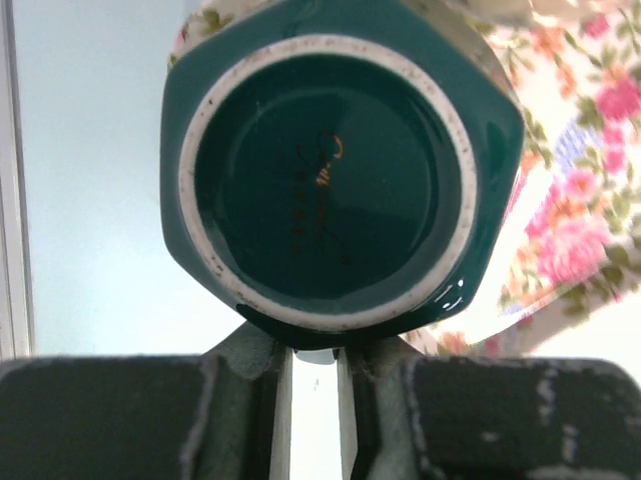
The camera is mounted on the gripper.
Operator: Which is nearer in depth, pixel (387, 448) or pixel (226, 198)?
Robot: pixel (387, 448)
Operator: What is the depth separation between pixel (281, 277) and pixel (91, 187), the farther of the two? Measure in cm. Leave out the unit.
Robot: 11.1
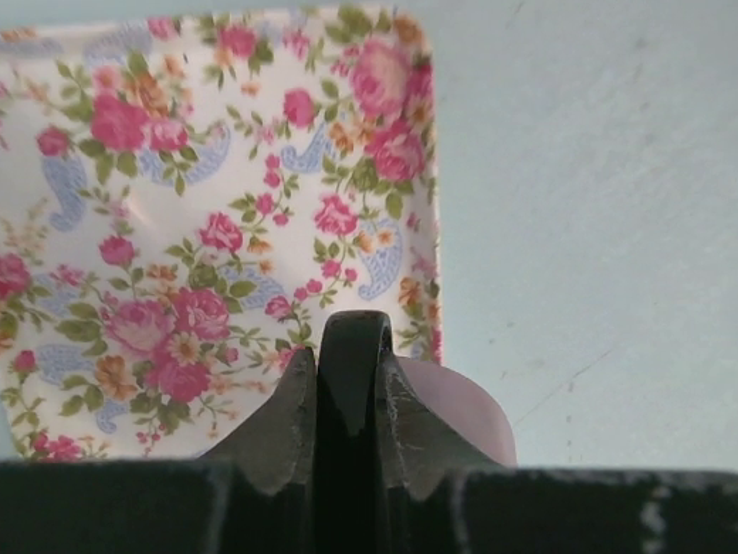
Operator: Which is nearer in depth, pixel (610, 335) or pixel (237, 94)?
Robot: pixel (237, 94)
